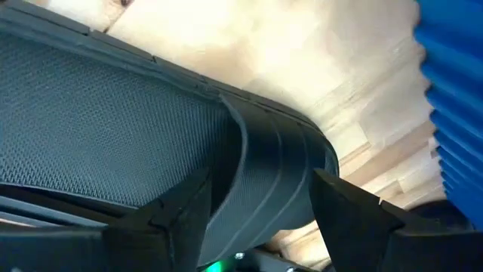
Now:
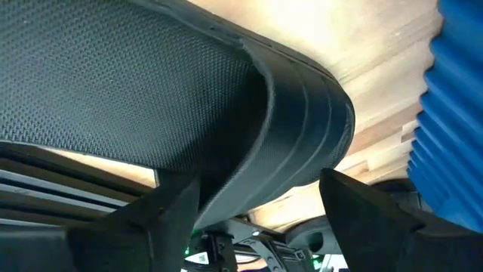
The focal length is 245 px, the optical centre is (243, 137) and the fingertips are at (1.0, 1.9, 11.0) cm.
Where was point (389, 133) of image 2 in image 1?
[414, 149]
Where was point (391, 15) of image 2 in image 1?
[376, 43]
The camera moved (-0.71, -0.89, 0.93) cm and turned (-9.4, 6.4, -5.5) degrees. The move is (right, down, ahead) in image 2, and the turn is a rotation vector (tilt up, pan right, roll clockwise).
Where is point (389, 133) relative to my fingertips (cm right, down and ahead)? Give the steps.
In image 1: (414, 149)
Lens distortion: small, but there's too little parallax to triangulate reliably
Depth by eye ≈ 24.2 cm
Right of the camera = (x - centre x) × depth / focal length = (389 - 243) × 24.2 / 245 = 14.4 cm
Down from the camera = (y - centre y) × depth / focal length = (133 - 137) × 24.2 / 245 = -0.4 cm
From the fingertips = (right, down, depth) - fingertips = (14.4, -0.4, 24.2) - (1.0, 1.9, 11.0) = (13.4, -2.3, 13.2) cm
Would the fingertips close on that exact spot? no
